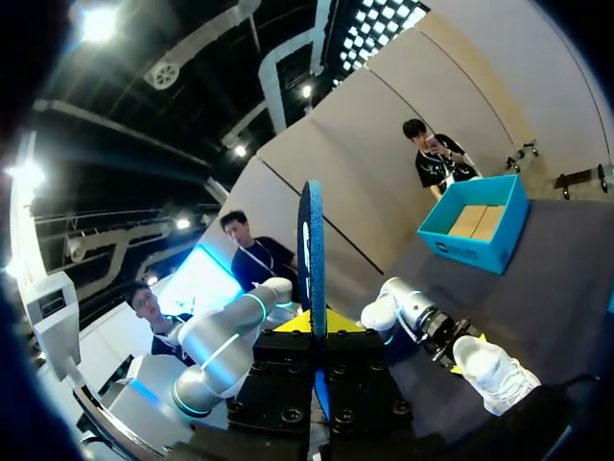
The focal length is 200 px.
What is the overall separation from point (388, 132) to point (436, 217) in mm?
1311

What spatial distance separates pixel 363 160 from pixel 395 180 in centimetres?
37.0

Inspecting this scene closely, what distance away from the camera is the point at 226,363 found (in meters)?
0.31

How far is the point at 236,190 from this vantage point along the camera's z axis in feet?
5.61

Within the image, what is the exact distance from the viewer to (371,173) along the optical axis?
72.39 inches

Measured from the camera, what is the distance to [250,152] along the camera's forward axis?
5271mm

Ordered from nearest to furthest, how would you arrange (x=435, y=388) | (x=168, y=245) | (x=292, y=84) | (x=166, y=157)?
(x=435, y=388) → (x=166, y=157) → (x=292, y=84) → (x=168, y=245)

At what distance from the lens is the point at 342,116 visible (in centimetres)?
167.4

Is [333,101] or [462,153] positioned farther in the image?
[333,101]

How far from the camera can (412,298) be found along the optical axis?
509mm

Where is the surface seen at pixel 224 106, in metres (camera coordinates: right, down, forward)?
(-2.446, -3.287, 3.904)

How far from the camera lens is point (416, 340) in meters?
0.45

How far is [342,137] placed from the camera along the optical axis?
5.733ft

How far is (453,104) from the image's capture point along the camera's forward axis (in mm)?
1380

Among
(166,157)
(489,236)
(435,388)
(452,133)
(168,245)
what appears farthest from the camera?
(168,245)

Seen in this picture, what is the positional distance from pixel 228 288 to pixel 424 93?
9.114 ft

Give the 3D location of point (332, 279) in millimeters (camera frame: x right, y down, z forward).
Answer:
(109, 408, 1856)

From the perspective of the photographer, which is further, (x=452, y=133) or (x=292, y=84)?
(x=292, y=84)

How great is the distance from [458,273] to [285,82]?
6.13 meters

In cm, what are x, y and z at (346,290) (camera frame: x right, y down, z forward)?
(25.0, 52.0, 188.0)

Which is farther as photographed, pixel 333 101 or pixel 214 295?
pixel 214 295

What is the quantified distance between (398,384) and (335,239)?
134.2 centimetres

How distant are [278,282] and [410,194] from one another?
1661 mm
